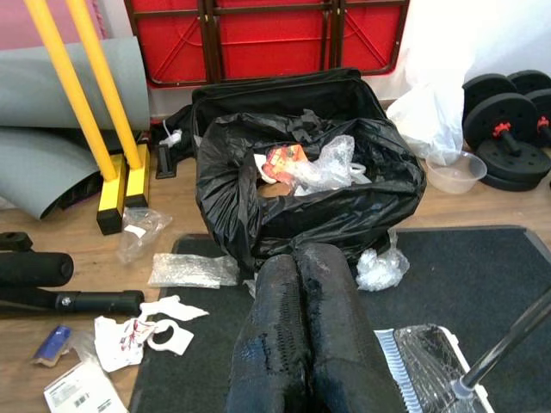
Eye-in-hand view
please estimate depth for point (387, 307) Point (387, 307) sits about 771 millimetres away.
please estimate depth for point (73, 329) Point (73, 329) sits about 748 millimetres away.
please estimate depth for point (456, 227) Point (456, 227) sits about 950 millimetres away.
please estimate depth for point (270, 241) Point (270, 241) sits about 775 millimetres away.
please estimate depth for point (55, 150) Point (55, 150) sits about 982 millimetres away.
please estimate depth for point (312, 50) Point (312, 50) sits about 1159 millimetres away.
